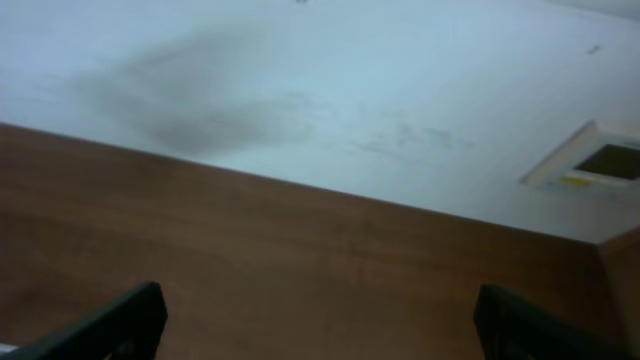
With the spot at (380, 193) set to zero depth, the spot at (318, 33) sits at -23.2 centimetres.
